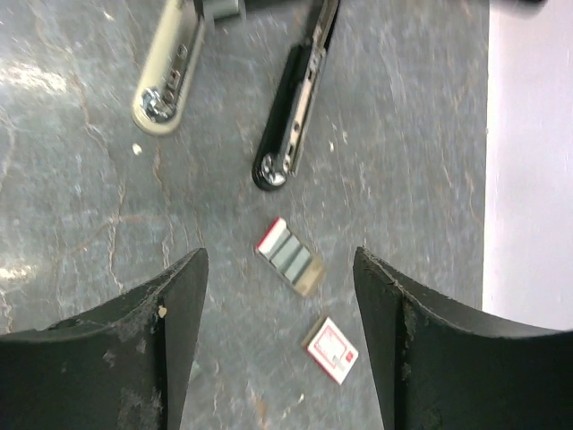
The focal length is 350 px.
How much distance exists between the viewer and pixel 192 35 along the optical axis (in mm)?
265

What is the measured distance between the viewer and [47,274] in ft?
0.77

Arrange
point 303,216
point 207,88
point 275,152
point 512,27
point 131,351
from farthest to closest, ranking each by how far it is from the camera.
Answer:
1. point 512,27
2. point 303,216
3. point 275,152
4. point 207,88
5. point 131,351

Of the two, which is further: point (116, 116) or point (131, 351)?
point (116, 116)

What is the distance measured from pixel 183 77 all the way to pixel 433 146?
37.2cm

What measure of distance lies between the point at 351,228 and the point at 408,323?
12.48 inches

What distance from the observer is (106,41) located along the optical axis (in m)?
0.26

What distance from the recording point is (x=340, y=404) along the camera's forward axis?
391 mm

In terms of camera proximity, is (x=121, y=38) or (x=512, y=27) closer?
(x=121, y=38)

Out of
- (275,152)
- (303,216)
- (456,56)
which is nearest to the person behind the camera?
(275,152)

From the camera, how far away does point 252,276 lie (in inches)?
12.89

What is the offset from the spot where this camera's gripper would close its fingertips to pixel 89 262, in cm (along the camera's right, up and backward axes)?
(-13.9, -1.6, -10.1)

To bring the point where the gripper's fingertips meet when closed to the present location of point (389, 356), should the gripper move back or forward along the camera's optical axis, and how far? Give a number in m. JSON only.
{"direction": "back", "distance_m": 0.046}

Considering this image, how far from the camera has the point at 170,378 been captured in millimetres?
102

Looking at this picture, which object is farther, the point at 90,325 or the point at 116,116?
the point at 116,116

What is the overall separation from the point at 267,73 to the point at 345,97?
105 mm

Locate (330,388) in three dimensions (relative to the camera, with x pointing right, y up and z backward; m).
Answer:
(0.050, -0.190, -0.383)

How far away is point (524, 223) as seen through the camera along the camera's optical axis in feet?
1.85

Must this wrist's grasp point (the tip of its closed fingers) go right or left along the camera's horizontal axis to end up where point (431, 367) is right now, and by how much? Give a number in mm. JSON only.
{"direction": "right", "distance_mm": 34}

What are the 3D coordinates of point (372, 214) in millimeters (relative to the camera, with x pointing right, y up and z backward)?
(105, 1, -421)

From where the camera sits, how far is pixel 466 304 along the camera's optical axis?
0.55m

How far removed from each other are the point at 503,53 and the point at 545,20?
67 millimetres

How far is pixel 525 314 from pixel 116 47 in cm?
65.8

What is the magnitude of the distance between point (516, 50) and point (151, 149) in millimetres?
624

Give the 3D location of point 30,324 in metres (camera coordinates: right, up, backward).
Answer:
(-0.169, -0.073, -0.230)

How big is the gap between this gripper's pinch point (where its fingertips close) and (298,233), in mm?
210

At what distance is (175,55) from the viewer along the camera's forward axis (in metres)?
0.26
